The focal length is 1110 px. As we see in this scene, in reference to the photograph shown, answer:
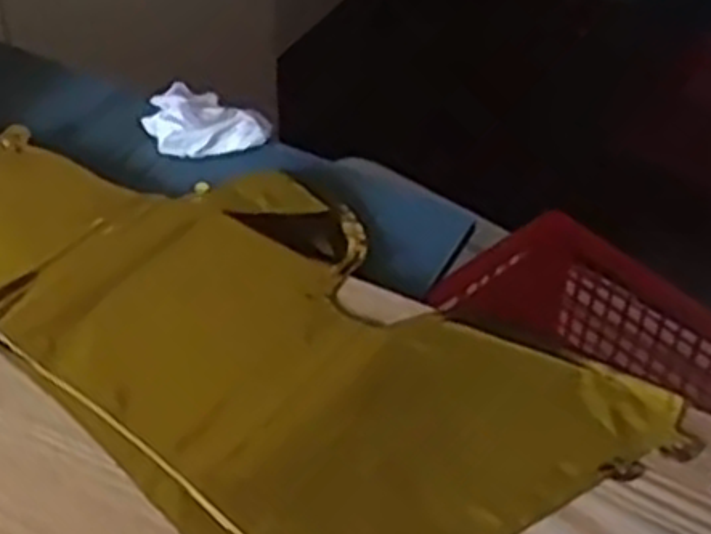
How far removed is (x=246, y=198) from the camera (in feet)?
2.092

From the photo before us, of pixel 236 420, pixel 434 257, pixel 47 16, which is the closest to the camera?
pixel 236 420

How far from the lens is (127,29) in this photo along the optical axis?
5.641ft

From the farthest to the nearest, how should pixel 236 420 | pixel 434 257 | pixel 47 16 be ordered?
pixel 47 16 → pixel 434 257 → pixel 236 420

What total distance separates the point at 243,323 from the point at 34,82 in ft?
0.914

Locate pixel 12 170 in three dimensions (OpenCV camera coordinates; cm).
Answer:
(-20.1, -5.6, 64.1)

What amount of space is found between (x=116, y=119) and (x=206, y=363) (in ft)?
0.712

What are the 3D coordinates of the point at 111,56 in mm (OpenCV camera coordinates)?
(-388, -334, 1740)

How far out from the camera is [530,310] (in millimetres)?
1092

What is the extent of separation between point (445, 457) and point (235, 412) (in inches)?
3.89

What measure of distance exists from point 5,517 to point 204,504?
87 mm

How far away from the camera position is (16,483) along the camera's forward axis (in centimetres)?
49.2

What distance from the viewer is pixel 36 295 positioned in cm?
56.3

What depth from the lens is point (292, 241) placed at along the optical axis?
604 millimetres

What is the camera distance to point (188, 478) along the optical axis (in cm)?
49.6

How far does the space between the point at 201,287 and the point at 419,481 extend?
15.2 cm

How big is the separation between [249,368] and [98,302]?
0.088 m

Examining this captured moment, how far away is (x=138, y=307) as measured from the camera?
553mm

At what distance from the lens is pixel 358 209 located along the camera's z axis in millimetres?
651

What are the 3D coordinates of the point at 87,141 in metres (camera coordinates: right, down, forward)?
(-0.168, -0.078, 0.685)

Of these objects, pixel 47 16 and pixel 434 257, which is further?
pixel 47 16

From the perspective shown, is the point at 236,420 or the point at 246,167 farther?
the point at 246,167
